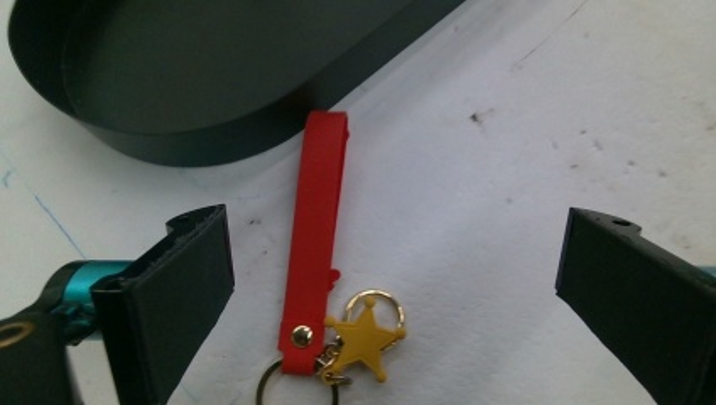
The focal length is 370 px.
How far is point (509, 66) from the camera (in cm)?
19.0
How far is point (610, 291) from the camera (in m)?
0.080
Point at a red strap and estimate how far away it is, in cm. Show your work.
Pixel: (311, 275)
Opposite edges: (300, 373), (332, 113)
Size in pixels = √((332 − 300)² + (373 − 113)²) = 262 px
Real size ≈ 10.5 cm
Depth = focal length × real size ÷ size in pixels = 370 × 10.5 ÷ 262 = 14.8 cm
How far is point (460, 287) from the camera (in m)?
0.149
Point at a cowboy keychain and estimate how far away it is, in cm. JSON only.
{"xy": [314, 358], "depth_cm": 13.4}
